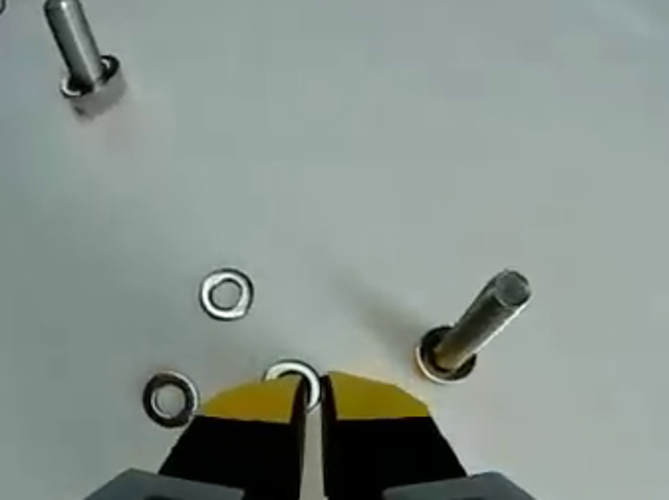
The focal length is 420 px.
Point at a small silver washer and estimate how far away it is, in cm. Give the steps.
Location: (225, 274)
Edges: (199, 294), (253, 294)
Apparent size = 253 - 199 = 54 px
True size: about 1.9 cm
Depth = focal length * true size / apparent size = 420 * 1.9 / 54 = 14.8 cm
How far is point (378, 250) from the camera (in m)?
0.150
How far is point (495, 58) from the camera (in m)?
0.220
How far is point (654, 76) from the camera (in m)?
0.216
